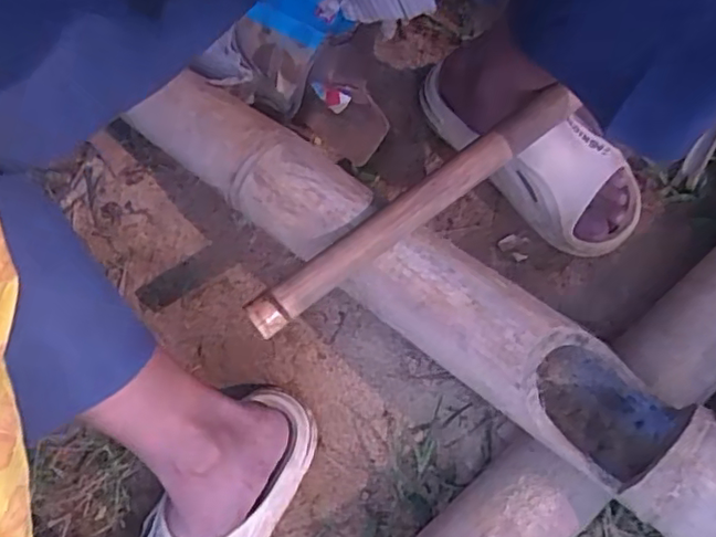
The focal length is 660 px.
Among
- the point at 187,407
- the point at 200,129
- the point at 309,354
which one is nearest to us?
the point at 187,407

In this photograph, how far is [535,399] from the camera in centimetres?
49.5

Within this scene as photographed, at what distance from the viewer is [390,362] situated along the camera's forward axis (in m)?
0.67

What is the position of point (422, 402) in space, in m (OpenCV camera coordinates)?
(0.063, 0.131, 0.650)

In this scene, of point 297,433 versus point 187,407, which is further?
point 297,433

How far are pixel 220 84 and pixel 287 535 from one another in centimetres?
44.7

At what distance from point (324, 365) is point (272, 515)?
0.495 ft

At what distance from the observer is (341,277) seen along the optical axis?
530 mm

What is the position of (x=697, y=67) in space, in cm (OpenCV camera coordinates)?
(21.9, -12.9, 42.7)

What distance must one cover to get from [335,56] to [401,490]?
0.40m

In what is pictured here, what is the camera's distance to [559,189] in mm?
644

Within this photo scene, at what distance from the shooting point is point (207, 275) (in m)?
0.71

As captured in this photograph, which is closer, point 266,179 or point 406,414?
point 266,179

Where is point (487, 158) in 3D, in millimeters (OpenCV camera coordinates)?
(110, -93, 561)

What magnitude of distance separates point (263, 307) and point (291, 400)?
0.516 feet

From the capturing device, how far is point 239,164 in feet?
1.97

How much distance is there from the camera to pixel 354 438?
0.65 meters

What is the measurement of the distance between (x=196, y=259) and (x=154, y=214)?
0.233 feet

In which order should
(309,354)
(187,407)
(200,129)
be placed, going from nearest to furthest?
(187,407)
(200,129)
(309,354)

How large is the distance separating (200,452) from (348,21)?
392mm

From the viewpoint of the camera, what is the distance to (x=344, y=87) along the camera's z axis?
1.962 feet

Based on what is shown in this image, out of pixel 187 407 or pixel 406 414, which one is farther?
pixel 406 414

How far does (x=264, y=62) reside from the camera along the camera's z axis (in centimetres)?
62.7
